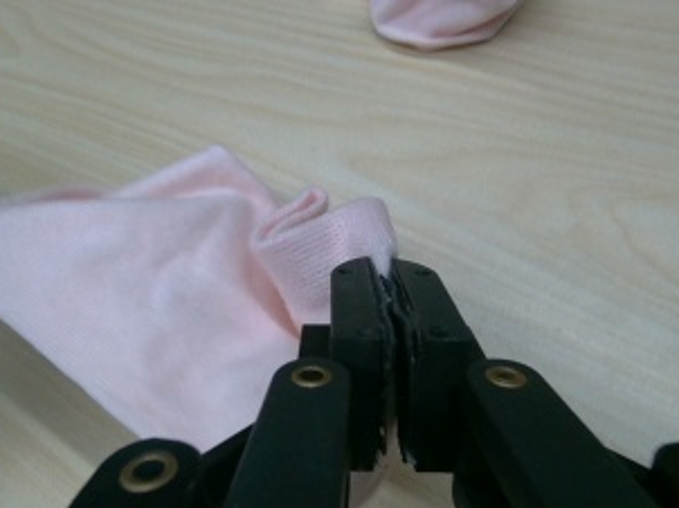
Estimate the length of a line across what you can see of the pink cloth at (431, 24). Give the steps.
Real span ~ 5.2 cm
Edge pixels: (374, 24), (504, 24)
Span in the image = 504 - 374 = 130 px
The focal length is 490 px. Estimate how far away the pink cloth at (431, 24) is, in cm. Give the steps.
Depth = focal length * real span / span in the image = 490 * 5.2 / 130 = 19.6 cm
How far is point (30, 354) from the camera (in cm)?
16.9
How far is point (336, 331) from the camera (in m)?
0.076
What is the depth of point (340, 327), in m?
0.077
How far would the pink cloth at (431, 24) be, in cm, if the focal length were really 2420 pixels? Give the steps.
Depth = focal length * real span / span in the image = 2420 * 5.2 / 130 = 96.8 cm
